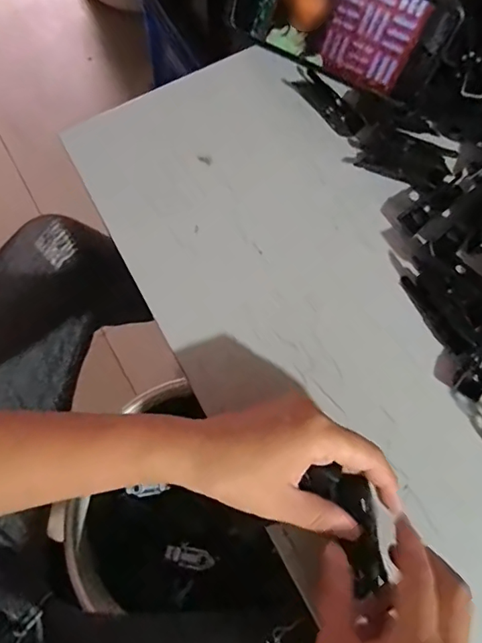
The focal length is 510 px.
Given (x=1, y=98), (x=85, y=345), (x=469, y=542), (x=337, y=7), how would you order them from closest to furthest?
(x=469, y=542) < (x=337, y=7) < (x=85, y=345) < (x=1, y=98)

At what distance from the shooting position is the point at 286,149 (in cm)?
40.7

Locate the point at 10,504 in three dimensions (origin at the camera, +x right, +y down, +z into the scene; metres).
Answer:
(-0.139, 0.110, 0.307)

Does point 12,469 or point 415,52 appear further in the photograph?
point 415,52

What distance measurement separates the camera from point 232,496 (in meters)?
0.29

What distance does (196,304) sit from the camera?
370mm

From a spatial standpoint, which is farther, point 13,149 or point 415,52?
point 13,149

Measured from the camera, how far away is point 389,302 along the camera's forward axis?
0.38 meters

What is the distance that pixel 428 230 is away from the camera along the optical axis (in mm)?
396

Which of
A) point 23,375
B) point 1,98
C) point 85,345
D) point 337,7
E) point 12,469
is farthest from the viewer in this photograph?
point 1,98

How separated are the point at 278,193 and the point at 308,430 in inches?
7.69

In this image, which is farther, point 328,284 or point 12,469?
point 328,284

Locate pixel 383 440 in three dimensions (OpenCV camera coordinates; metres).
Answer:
(0.096, 0.080, 0.354)

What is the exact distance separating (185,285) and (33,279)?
0.641ft

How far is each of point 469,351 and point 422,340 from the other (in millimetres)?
32

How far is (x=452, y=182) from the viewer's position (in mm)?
395

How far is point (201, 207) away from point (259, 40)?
0.15 meters

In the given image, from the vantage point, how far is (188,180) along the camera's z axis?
389mm

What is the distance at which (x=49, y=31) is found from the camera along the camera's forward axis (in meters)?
1.08

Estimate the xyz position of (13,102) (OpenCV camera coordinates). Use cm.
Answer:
(-49.3, -47.4, 107.0)

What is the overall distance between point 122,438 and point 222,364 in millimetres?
94

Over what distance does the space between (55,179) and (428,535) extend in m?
1.07

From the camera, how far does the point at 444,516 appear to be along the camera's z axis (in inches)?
13.54
